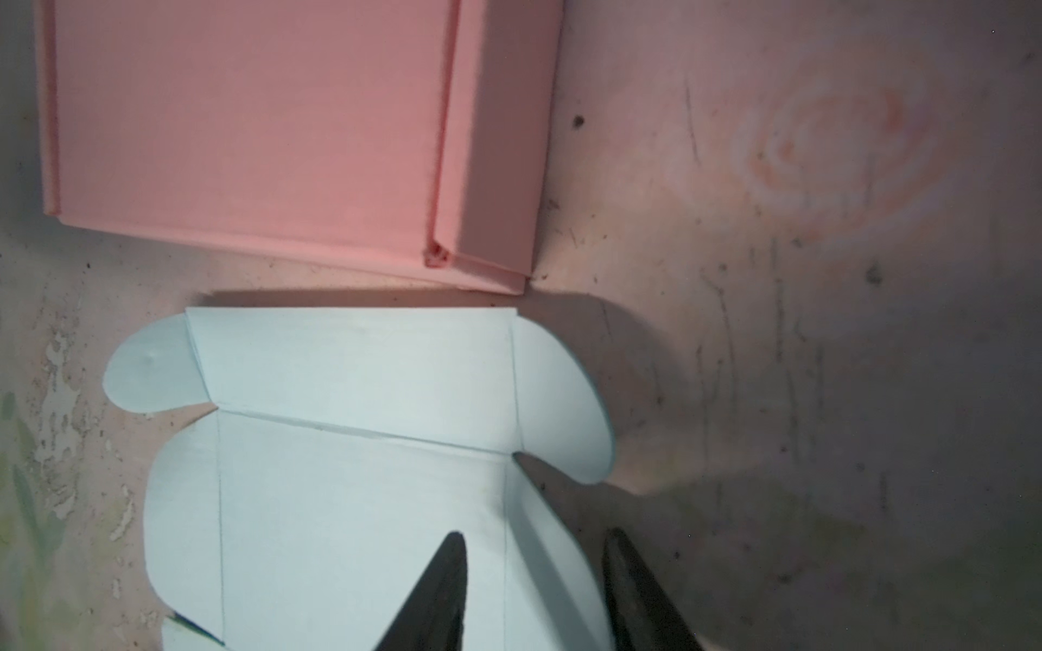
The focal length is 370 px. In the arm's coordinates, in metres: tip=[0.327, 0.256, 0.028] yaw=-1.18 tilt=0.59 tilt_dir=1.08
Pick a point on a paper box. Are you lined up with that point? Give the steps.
Paper box: pixel (312, 489)
Where the gripper would land: (541, 529)
Gap right in the picture ~ -0.091 m
Gap up in the picture ~ -0.003 m
Picture right, in the arm's axes = (cos(yaw), sin(yaw)) = (cos(-1.18), sin(-1.18)) = (0.381, -0.925)
Picture up, in the arm's axes = (-sin(yaw), cos(yaw)) = (0.925, 0.381)
Move = gap right * picture right + gap up * picture up = -0.091 * (0.381, -0.925) + (-0.003) * (0.925, 0.381) = (-0.037, 0.083) m
Goal = tip + move = (0.327, 0.256) + (-0.037, 0.083) = (0.290, 0.339) m
Distance to move = sqrt((-0.037)**2 + 0.083**2) = 0.091 m
Lined up (within 0.02 m)? 0.091 >= 0.02, so no
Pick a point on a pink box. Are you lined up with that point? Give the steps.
Pink box: pixel (331, 132)
Where the gripper would land: (541, 529)
Gap right in the picture ~ -0.029 m
Gap up in the picture ~ 0.090 m
Picture right, in the arm's axes = (cos(yaw), sin(yaw)) = (cos(-1.18), sin(-1.18)) = (0.381, -0.925)
Picture up, in the arm's axes = (-sin(yaw), cos(yaw)) = (0.925, 0.381)
Move = gap right * picture right + gap up * picture up = -0.029 * (0.381, -0.925) + 0.090 * (0.925, 0.381) = (0.072, 0.061) m
Goal = tip + move = (0.327, 0.256) + (0.072, 0.061) = (0.399, 0.317) m
Distance to move = sqrt(0.072**2 + 0.061**2) = 0.094 m
Lined up (within 0.02 m)? 0.094 >= 0.02, so no
